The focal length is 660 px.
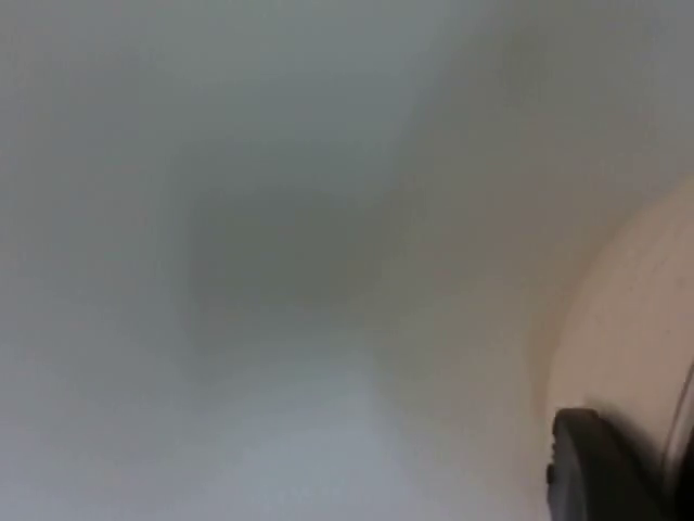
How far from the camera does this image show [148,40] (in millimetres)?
122

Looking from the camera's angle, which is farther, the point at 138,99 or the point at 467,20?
the point at 467,20

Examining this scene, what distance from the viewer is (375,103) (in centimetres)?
14.0

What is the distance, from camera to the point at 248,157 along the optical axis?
0.131m

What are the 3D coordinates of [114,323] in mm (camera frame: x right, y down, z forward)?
(-45, 10, 126)

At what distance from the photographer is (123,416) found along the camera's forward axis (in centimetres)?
12.9

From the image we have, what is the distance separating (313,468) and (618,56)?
121 mm

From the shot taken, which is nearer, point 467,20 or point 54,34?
point 54,34

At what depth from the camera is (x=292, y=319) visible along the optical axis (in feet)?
0.456

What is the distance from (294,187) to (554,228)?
0.066 metres

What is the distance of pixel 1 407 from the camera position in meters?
0.120

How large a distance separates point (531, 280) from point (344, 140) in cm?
5.7

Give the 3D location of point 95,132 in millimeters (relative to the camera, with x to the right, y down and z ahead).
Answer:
(-46, -25, 120)

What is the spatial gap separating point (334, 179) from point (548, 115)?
0.182 ft

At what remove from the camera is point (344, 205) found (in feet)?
0.460

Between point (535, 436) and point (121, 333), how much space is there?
0.100m

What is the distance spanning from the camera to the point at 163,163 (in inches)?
4.94

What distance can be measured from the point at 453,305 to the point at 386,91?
5.0 cm

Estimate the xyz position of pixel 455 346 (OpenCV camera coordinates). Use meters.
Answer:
(0.024, 0.017, 0.153)

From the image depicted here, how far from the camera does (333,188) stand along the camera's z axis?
0.139m
